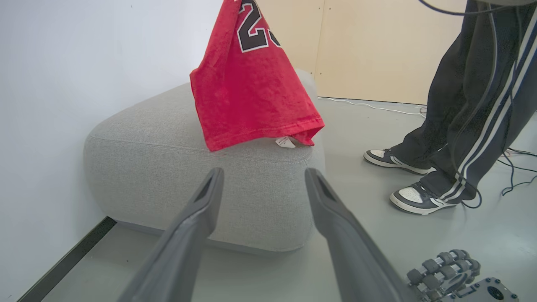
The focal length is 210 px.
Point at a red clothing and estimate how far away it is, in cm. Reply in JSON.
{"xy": [254, 105], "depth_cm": 33.0}
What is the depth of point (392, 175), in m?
0.923
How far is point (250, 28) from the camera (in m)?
0.293
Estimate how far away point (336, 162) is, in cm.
101.7
